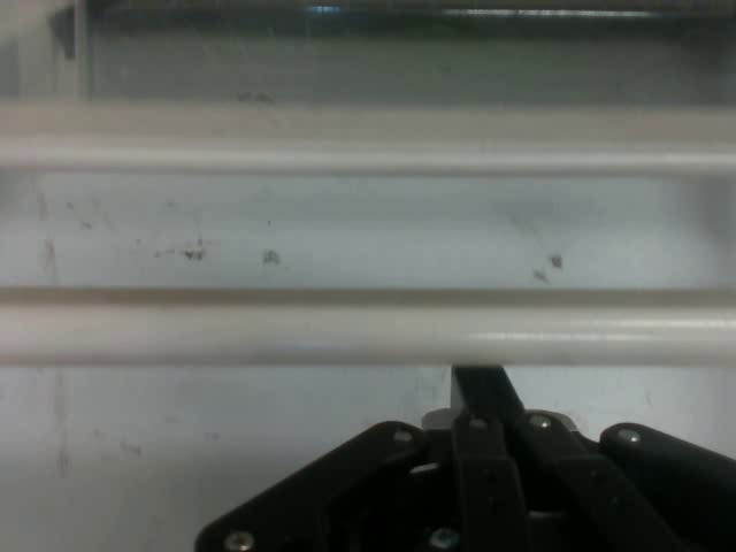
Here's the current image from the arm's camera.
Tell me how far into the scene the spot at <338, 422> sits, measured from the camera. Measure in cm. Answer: 30.3 cm.
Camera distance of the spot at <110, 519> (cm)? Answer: 29.2 cm.
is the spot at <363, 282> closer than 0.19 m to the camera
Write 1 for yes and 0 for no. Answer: 0
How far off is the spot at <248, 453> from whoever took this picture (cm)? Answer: 29.9 cm.
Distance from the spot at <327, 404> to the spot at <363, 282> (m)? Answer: 0.058 m.
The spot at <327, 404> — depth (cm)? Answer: 30.4 cm.
